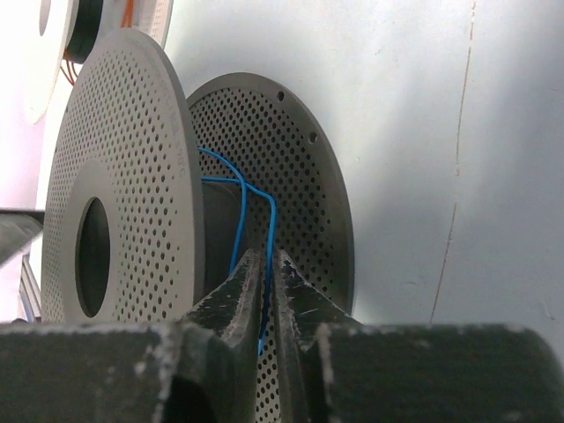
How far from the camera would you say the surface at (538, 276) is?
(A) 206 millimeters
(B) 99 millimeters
(B)
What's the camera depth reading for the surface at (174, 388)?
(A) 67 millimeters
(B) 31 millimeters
(B)
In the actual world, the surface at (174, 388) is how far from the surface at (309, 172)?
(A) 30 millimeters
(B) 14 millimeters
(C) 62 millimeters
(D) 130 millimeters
(D)
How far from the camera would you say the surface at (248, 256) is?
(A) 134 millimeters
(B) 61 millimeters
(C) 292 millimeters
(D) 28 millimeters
(A)
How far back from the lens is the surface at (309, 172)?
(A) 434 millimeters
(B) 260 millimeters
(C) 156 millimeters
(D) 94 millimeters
(C)
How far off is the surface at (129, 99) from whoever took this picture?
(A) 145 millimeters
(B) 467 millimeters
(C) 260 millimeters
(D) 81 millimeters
(A)
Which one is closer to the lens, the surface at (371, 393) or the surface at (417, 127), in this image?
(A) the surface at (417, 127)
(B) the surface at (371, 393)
(B)
